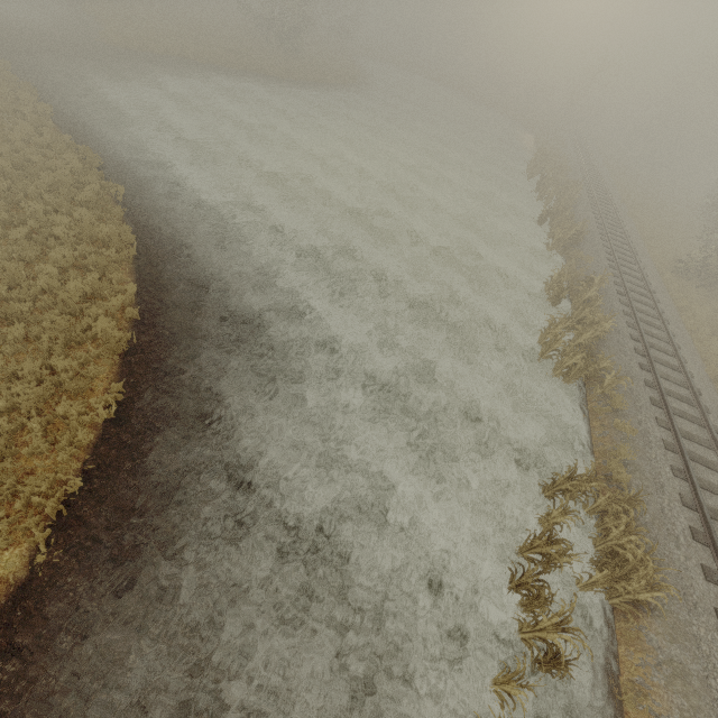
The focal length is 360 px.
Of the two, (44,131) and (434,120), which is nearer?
(44,131)

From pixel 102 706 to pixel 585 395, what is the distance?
602 inches

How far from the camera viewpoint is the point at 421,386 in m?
11.9

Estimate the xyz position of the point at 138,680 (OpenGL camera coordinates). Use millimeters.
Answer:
(-3579, -5218, -5828)

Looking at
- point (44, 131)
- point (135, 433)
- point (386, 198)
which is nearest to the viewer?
point (135, 433)

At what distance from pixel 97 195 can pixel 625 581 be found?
2004 cm

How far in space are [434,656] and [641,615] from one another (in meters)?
4.65

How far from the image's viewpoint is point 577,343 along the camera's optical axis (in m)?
14.1

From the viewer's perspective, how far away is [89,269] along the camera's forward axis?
11.2 m

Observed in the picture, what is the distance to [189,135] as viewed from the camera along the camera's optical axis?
20.0 m

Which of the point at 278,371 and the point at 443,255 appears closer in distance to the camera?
the point at 278,371

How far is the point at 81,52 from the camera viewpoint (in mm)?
24031

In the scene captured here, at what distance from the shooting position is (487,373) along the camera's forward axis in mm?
13203

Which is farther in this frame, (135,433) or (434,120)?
(434,120)

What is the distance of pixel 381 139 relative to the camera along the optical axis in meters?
28.8

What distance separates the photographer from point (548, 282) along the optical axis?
1809 cm

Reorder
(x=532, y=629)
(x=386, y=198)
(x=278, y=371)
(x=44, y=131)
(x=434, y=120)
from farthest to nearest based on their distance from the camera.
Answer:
(x=434, y=120) → (x=386, y=198) → (x=44, y=131) → (x=278, y=371) → (x=532, y=629)

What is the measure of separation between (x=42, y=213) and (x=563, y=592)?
18386mm

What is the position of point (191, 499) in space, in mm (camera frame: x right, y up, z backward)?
(-3633, -3050, -7777)

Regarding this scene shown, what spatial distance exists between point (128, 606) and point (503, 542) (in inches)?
323

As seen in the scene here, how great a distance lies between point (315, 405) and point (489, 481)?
17.6ft

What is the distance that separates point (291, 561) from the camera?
754 cm

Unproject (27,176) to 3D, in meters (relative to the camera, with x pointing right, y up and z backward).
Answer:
(-12.24, 6.73, -13.25)
